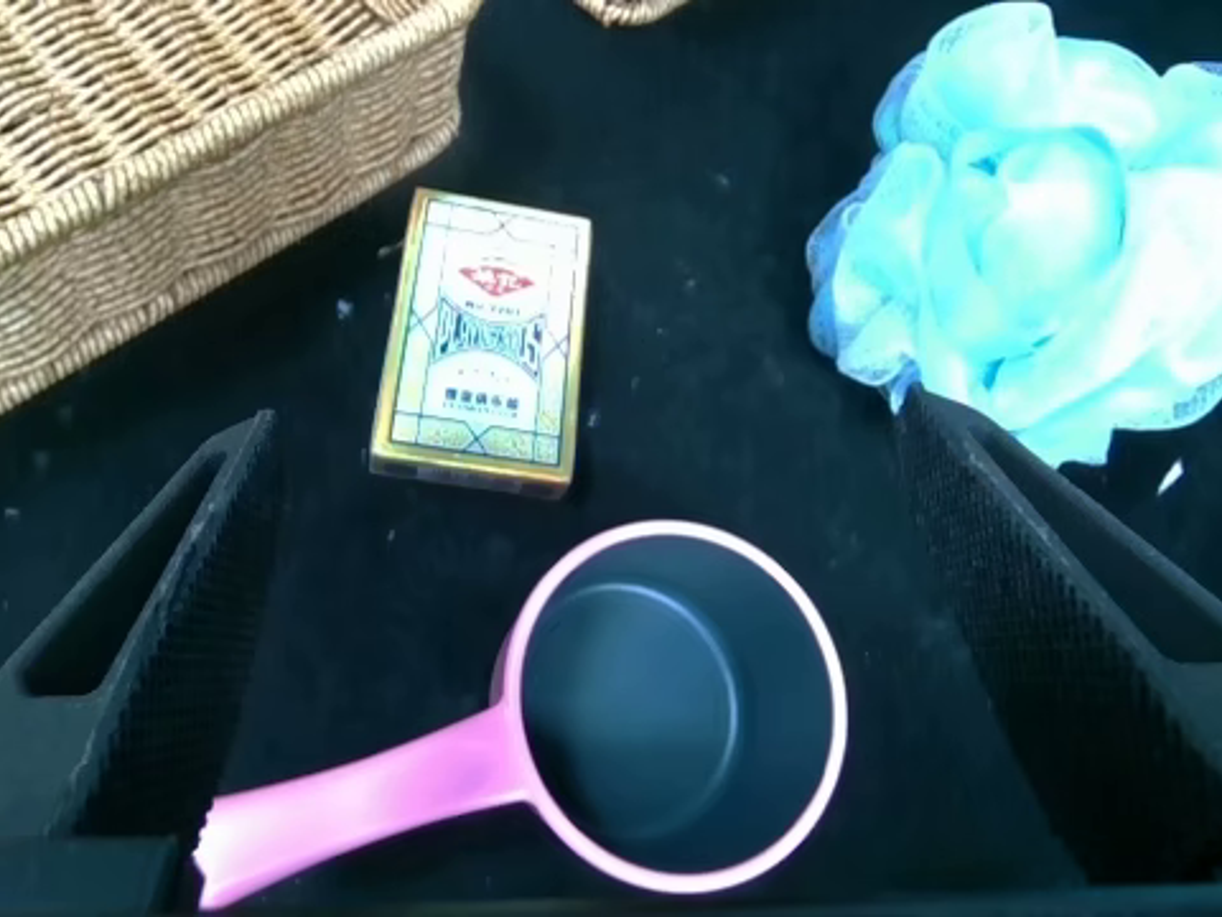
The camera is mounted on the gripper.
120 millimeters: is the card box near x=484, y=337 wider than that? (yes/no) No
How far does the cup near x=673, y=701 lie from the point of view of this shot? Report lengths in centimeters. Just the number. 24.9
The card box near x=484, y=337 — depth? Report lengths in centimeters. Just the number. 25.8
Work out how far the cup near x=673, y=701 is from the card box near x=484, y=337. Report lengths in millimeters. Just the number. 126
